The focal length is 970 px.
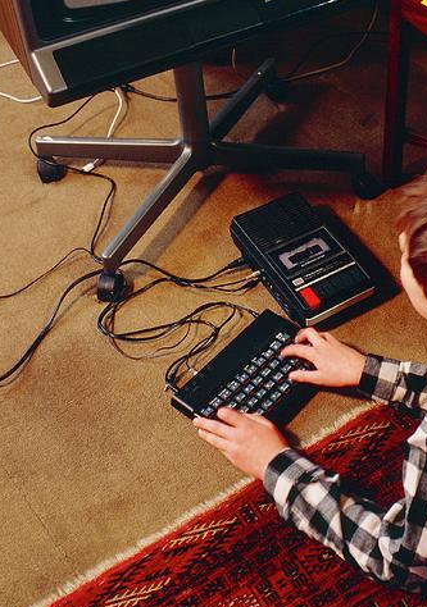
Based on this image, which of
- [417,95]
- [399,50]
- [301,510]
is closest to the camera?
[301,510]

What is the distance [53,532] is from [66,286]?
0.52 m

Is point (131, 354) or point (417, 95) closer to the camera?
point (131, 354)

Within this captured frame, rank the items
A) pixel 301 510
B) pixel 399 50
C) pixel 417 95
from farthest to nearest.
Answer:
pixel 417 95 > pixel 399 50 > pixel 301 510

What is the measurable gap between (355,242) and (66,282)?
58cm

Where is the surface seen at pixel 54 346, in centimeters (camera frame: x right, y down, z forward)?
(-30, 8, 185)

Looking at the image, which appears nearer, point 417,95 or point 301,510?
point 301,510

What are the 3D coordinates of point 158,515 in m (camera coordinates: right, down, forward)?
(-0.09, 0.34, 1.61)

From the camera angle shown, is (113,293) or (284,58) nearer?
(113,293)

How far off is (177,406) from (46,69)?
61 cm

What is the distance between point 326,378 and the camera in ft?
5.46

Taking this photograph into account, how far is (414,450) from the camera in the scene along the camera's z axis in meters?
1.22

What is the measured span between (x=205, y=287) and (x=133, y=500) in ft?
1.51

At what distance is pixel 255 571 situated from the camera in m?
1.53

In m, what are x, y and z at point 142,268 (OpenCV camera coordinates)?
(-0.14, -0.07, 1.96)

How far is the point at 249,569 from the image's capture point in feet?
5.03

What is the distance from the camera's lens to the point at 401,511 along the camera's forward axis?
136 centimetres

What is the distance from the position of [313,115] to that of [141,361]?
794 millimetres

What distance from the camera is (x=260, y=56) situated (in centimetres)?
244

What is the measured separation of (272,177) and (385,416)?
2.19 feet

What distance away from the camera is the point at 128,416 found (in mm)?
1733

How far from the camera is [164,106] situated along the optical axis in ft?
7.63

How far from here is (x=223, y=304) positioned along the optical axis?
187 centimetres
